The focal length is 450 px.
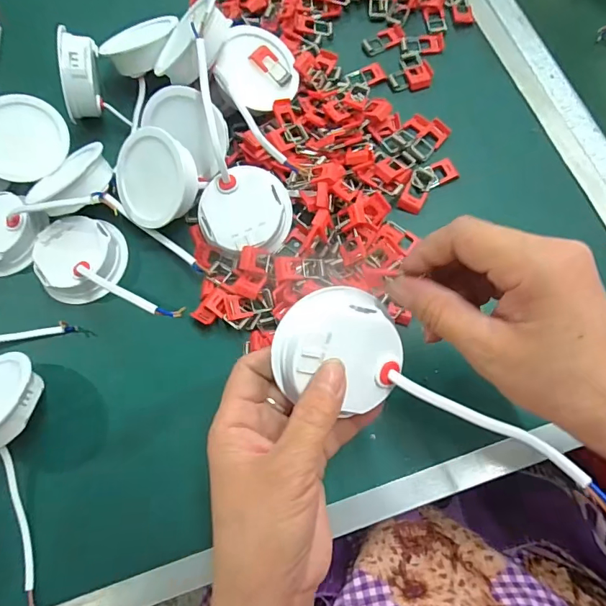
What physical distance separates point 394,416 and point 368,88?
0.273m

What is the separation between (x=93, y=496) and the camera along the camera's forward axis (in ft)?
1.049

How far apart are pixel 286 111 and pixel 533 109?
20.3cm

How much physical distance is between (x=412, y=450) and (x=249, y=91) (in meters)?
0.299

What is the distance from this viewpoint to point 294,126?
1.205 ft

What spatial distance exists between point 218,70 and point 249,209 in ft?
0.377

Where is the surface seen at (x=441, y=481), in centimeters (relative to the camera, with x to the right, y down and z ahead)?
(9.2, 11.8, 29.5)

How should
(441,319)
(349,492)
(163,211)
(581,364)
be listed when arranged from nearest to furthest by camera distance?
(581,364)
(441,319)
(349,492)
(163,211)

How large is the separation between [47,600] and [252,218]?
0.960ft

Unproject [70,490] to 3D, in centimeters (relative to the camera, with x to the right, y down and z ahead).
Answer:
(-16.7, 13.4, 31.9)

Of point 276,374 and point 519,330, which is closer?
point 519,330

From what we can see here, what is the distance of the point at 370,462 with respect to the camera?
0.305m

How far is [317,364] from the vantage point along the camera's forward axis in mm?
223

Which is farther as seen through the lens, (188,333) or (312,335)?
(188,333)

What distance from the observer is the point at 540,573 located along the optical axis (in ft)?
1.122

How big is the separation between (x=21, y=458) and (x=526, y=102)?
478mm

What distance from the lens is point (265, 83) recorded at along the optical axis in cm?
36.2

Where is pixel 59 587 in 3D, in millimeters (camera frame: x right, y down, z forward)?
(-163, 190, 297)

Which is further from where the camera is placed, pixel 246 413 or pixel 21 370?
pixel 21 370

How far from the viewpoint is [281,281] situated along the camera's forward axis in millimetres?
322

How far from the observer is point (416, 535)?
323mm

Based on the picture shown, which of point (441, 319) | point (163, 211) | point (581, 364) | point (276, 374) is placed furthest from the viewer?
point (163, 211)

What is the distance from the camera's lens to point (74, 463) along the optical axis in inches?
12.73
